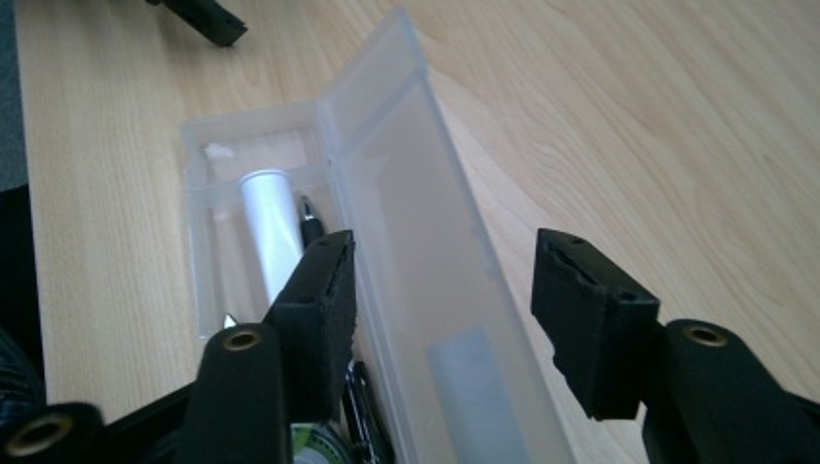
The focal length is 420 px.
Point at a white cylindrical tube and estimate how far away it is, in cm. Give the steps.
Position in the image: (265, 184)
Edges: (254, 239), (299, 229)
Size in pixels = sqrt((299 - 254)^2 + (239 - 229)^2) = 46 px
Real size: about 2.1 cm
Depth = focal length * real size / size in pixels = 420 * 2.1 / 46 = 19.2 cm
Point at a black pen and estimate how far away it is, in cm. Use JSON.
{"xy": [312, 227], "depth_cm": 20.9}
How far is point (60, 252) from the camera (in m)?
0.205
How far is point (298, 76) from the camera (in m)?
0.262
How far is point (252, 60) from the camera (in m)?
0.264
